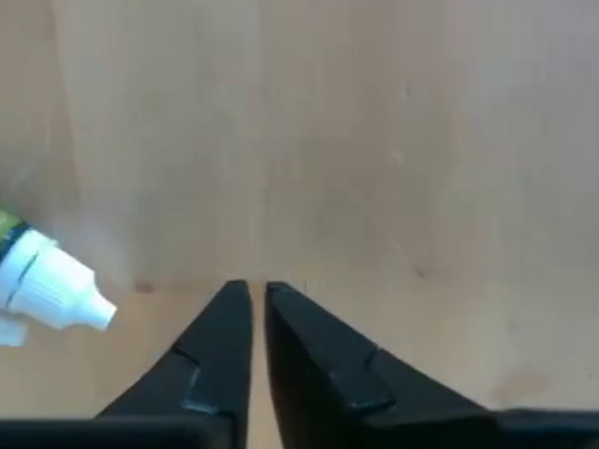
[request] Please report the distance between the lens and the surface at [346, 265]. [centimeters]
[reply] About 12.5 cm.
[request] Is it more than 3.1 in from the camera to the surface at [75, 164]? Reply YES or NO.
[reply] YES.
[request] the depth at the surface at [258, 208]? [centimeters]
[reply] About 11.9 cm.
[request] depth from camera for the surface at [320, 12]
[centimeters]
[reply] About 11.1 cm.
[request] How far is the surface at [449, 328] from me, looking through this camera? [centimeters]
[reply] About 13.1 cm.
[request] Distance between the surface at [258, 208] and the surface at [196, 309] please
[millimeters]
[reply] About 28 mm.
